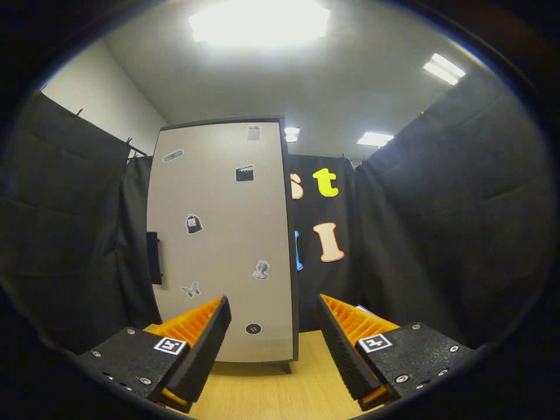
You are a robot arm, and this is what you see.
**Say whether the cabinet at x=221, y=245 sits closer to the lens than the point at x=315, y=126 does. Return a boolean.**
True

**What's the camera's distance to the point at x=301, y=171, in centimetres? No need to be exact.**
About 137 centimetres.

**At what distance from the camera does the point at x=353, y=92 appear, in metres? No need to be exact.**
About 1.98 metres.

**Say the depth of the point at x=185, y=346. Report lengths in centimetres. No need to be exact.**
About 6 centimetres.

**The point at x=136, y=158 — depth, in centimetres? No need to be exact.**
About 115 centimetres.

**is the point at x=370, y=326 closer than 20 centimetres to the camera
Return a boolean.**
True

